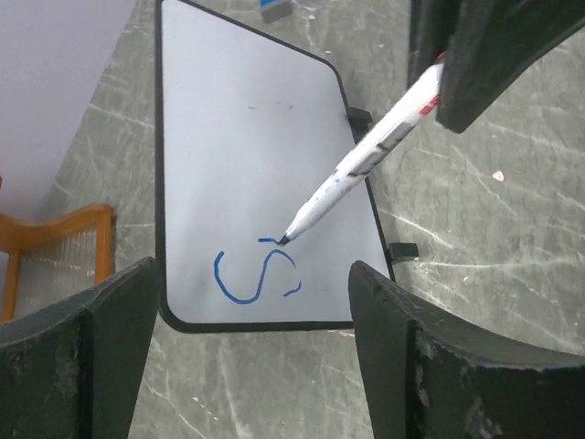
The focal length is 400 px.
In this image, the depth of the point at <406, 203> is roughly 39.9 cm.
The camera is separated from the point at <203, 92> by 31.5 cm.
The Euclidean distance from the point at <99, 273> to the point at <357, 43> measures 43.6 cm.
